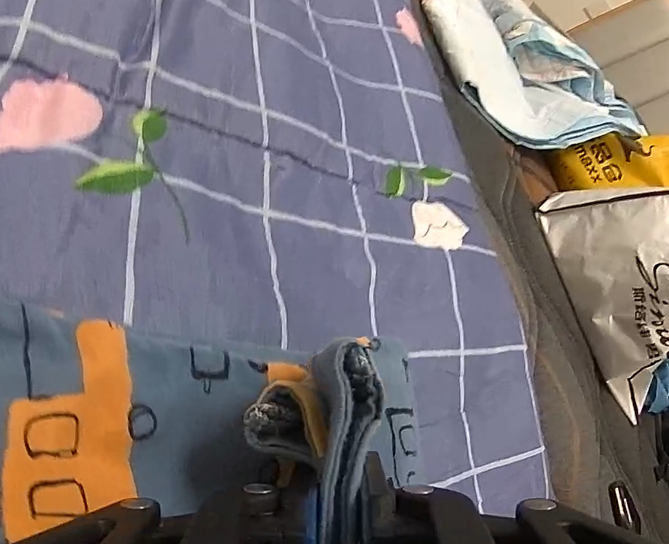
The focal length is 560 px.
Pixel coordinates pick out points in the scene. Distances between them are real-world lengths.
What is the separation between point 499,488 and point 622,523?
0.371 metres

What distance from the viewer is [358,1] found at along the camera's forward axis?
1.386 feet

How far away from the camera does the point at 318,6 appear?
382 millimetres

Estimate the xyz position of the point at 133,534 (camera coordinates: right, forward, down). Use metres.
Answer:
(-0.032, 0.078, 0.041)

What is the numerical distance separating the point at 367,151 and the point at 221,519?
0.277 meters

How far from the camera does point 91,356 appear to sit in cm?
14.5

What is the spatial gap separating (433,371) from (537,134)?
2.125 ft

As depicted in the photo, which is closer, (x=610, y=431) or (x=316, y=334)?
(x=316, y=334)

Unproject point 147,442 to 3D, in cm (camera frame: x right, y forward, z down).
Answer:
(-5.2, 14.4, 4.6)

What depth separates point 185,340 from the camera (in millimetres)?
169

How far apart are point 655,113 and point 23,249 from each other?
1.527m

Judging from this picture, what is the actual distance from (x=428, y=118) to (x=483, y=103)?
37.0 cm

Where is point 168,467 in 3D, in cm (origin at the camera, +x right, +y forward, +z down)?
(-4.7, 14.5, 5.4)

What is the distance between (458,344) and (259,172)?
146 millimetres

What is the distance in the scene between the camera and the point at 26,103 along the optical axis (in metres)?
0.168

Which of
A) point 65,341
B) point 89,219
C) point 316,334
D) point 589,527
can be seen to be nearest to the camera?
point 589,527

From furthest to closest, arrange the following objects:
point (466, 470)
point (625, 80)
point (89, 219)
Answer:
point (625, 80) → point (466, 470) → point (89, 219)

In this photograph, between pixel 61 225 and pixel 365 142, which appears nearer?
pixel 61 225

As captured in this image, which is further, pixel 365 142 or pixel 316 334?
pixel 365 142

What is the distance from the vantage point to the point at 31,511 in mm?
113

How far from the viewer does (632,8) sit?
4.397 feet

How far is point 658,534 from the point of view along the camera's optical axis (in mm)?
658

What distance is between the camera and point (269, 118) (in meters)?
0.275
